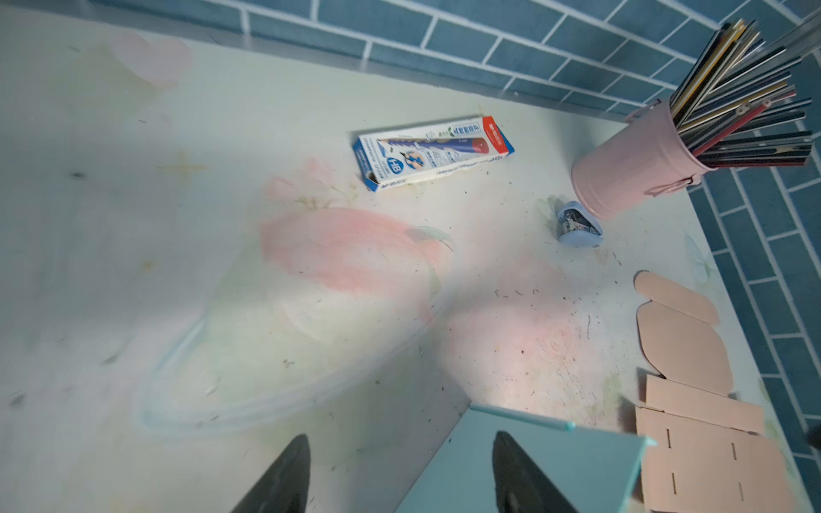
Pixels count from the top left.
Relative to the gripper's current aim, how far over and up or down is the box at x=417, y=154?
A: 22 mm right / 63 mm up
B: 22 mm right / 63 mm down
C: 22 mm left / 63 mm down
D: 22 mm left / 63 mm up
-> A
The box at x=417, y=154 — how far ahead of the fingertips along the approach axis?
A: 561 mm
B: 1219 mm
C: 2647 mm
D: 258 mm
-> D
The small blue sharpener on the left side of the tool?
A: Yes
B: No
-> B
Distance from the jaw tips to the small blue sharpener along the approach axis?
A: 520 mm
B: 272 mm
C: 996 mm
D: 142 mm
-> B
